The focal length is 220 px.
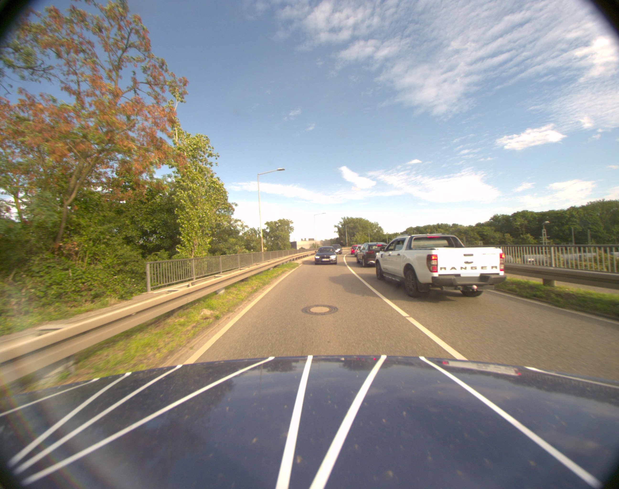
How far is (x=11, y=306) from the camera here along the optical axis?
191 inches

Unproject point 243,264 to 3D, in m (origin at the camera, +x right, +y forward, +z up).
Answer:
(-4.70, 15.27, -1.20)

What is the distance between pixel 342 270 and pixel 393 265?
612 cm

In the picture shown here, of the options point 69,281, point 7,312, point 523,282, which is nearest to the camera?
point 7,312

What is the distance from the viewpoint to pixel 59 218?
19.6 ft

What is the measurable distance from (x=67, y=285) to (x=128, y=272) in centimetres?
169

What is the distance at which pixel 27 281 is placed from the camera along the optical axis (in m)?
5.95

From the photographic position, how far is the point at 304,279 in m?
10.5

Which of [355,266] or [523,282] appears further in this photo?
[355,266]

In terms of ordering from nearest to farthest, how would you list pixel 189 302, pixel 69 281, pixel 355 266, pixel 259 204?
1. pixel 189 302
2. pixel 69 281
3. pixel 355 266
4. pixel 259 204

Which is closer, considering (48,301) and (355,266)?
(48,301)

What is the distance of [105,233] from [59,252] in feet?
4.05

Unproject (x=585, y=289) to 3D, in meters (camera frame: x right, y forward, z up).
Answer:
(6.17, 4.88, -0.96)

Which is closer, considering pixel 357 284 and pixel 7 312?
pixel 7 312

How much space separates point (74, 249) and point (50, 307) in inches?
79.8

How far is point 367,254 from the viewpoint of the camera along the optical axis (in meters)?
14.0

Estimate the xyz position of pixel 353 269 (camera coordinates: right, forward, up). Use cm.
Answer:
(275, 1392, -145)

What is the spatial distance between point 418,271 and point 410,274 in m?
0.87

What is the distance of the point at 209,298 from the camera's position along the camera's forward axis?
201 inches

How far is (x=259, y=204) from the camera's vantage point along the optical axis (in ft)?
67.4

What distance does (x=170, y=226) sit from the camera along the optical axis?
13.3 m

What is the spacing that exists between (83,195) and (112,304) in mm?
3882

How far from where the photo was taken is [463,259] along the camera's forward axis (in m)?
4.95
